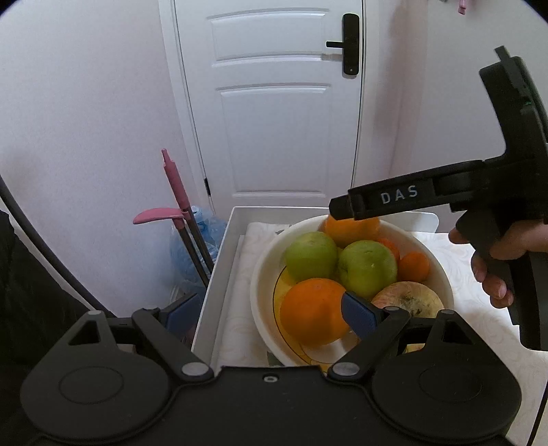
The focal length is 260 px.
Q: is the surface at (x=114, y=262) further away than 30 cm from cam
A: yes
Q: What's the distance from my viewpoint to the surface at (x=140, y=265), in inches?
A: 32.6 in
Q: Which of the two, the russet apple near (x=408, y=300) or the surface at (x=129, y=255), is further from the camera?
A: the surface at (x=129, y=255)
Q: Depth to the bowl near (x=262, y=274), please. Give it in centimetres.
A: 24.3 cm
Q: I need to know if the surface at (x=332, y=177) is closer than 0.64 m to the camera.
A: no
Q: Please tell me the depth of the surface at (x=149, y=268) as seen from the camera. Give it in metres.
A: 0.890 m
